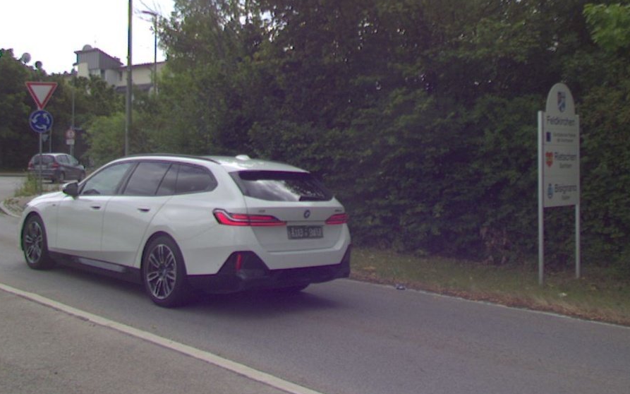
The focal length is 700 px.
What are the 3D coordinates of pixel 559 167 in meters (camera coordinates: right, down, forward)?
(3.55, -0.42, 10.44)

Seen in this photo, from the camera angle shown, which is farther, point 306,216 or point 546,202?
point 546,202

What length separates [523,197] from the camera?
35.7ft

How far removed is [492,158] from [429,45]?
2940 mm

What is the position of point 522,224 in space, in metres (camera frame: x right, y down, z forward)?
(3.24, 0.41, 11.24)

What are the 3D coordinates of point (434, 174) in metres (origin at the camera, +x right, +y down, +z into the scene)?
(1.86, -0.35, 11.06)

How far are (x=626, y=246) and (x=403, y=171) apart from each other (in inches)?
129

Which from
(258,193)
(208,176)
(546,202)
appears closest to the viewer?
(258,193)

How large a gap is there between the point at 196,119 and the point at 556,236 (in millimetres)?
7150

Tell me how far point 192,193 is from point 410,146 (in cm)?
500

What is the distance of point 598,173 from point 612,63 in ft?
4.94

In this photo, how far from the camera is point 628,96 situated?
9768 mm

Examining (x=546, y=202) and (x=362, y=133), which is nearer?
(x=546, y=202)

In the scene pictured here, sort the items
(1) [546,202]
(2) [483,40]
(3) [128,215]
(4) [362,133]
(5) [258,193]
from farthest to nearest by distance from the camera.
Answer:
(4) [362,133], (2) [483,40], (1) [546,202], (3) [128,215], (5) [258,193]

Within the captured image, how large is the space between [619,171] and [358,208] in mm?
4994

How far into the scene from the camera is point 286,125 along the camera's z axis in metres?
12.5

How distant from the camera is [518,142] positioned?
1081 cm

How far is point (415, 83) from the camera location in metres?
10.9

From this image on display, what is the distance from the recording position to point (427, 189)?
11.2 metres

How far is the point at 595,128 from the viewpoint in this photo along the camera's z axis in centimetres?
997

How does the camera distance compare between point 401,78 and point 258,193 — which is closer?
point 258,193

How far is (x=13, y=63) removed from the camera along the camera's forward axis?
4971cm

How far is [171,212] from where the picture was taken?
687 cm
